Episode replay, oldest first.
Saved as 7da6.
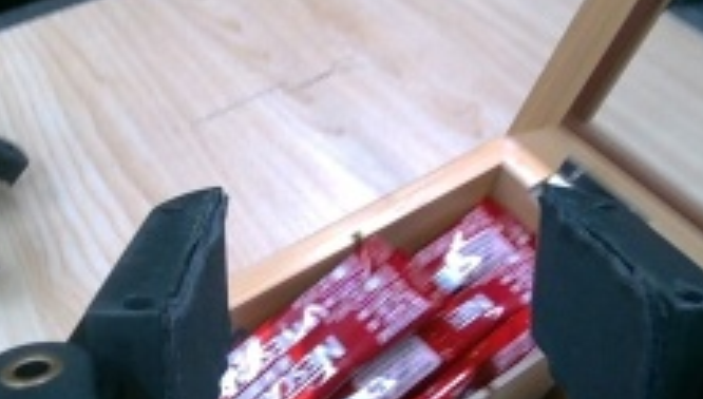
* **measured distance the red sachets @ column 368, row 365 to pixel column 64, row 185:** 21.6 cm
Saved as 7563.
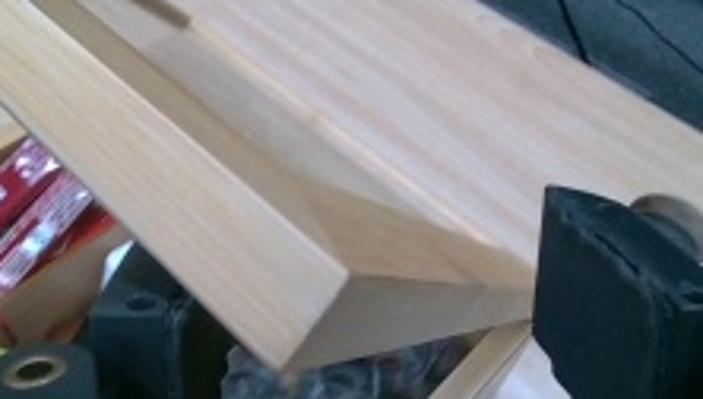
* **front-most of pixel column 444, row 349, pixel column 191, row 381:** pixel column 191, row 381
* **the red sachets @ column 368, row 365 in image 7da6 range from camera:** 21.7 cm
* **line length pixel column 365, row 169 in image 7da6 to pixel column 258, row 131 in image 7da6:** 6.6 cm
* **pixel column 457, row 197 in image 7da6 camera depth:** 26.6 cm
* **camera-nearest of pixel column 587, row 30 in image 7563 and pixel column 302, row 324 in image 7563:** pixel column 302, row 324 in image 7563
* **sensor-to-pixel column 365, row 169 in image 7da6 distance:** 36.6 cm
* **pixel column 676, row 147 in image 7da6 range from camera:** 24.9 cm
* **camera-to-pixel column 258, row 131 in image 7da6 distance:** 38.3 cm
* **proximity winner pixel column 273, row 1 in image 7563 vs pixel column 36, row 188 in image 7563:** pixel column 36, row 188 in image 7563
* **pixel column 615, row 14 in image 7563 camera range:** 159.5 cm
